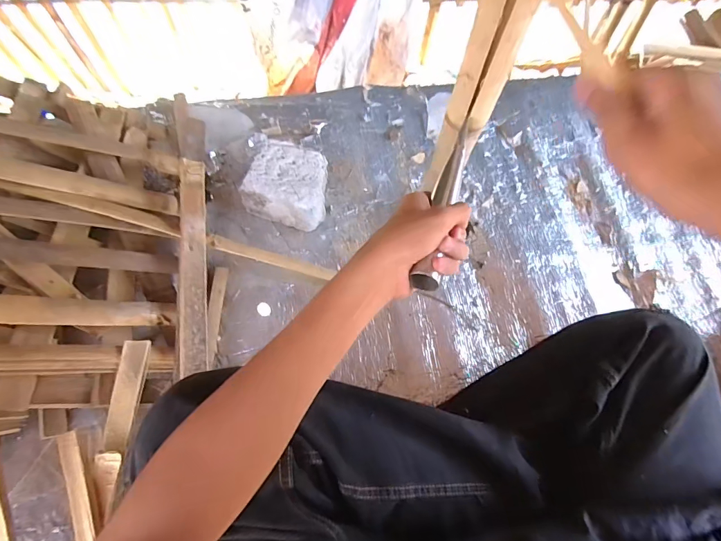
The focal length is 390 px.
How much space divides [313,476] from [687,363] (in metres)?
0.41

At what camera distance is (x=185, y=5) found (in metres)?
1.30

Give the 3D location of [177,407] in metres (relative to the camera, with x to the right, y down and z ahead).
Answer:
(-0.168, 0.126, 0.361)

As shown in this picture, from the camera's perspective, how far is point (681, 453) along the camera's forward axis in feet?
1.30

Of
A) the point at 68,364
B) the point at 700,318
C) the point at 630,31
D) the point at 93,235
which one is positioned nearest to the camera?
the point at 68,364

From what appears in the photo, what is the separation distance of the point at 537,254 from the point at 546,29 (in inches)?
48.73

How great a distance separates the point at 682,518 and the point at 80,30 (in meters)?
1.86

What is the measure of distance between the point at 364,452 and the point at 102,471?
1.031ft

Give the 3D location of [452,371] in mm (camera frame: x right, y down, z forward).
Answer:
(137, 152, 590)

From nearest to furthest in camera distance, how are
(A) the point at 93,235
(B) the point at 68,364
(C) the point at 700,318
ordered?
(B) the point at 68,364 → (A) the point at 93,235 → (C) the point at 700,318

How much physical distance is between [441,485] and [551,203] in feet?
1.79

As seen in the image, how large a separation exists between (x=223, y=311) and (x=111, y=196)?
0.23 metres

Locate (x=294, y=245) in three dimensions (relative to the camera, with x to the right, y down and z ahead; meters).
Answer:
(-0.112, -0.043, 0.669)

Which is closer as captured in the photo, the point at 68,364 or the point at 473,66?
the point at 473,66

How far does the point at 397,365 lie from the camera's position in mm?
596

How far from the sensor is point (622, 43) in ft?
4.52

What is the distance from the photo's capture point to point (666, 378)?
421 mm

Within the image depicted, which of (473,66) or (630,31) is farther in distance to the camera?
(630,31)

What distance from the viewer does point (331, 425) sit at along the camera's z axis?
1.278 ft

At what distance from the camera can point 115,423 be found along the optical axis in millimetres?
482

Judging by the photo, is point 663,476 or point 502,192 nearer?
point 663,476

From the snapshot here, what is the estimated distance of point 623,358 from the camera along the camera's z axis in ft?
1.43

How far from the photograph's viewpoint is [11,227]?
0.54 meters
